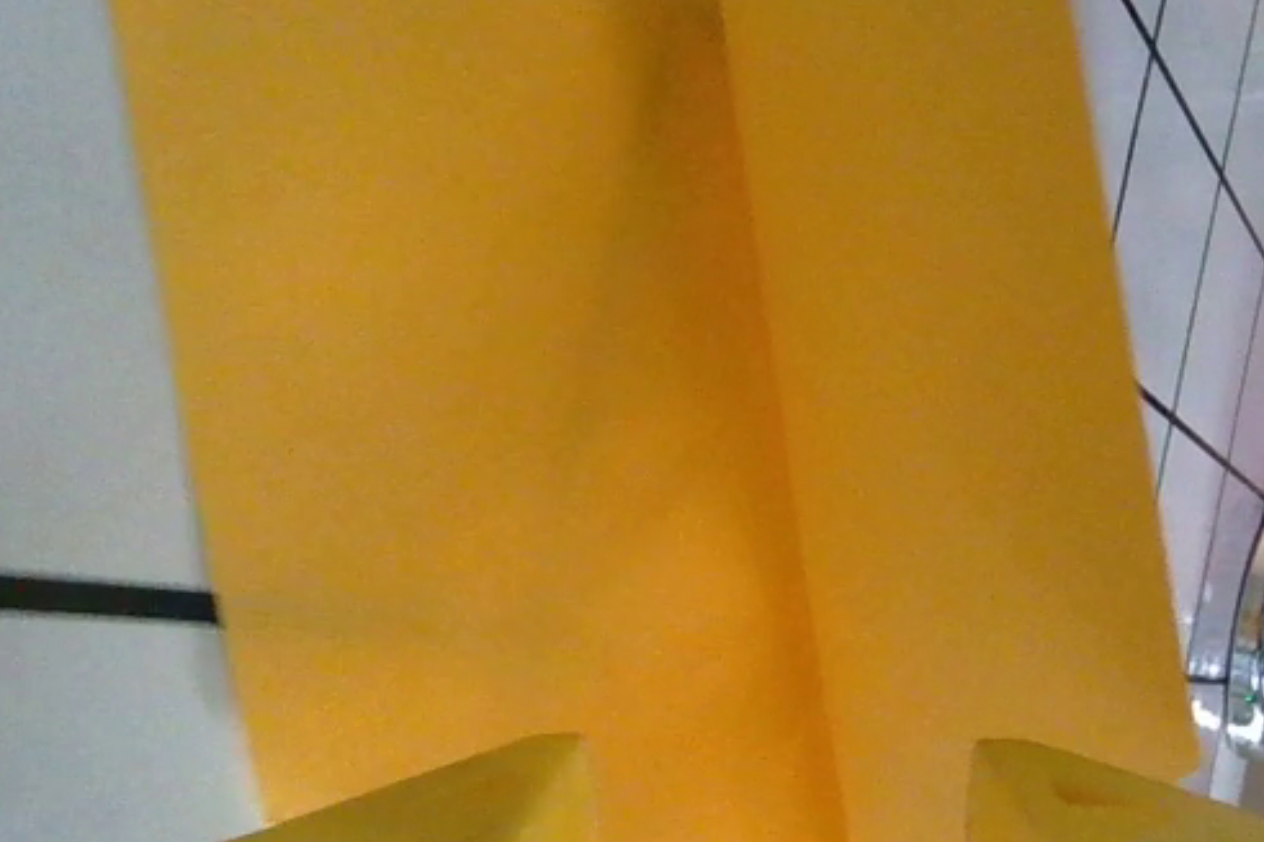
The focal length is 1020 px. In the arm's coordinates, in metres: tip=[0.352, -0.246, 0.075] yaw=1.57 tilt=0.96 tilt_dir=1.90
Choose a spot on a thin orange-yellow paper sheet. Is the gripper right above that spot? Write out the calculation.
Thin orange-yellow paper sheet: at (632, 431)
Going straight down, the gripper lands at: (377, 622)
Offset right in the image: about 0.044 m
Offset up in the image: about 0.018 m
Image right, in the arm's axes = (cos(yaw), sin(yaw)) = (cos(1.57), sin(1.57)) = (0.001, 1.000)
Image up, in the arm's axes = (-sin(yaw), cos(yaw)) = (-1.000, 0.001)
Move = offset right * image right + offset up * image up = 0.044 * (0.001, 1.000) + 0.018 * (-1.000, 0.001) = (-0.018, 0.044) m
Goal = tip + move = (0.352, -0.246) + (-0.018, 0.044) = (0.334, -0.202) m
Length of the move = sqrt((-0.018)^2 + 0.044^2) = 0.048 m
Lined up (within 0.02 m)? 0.048 >= 0.02, so no
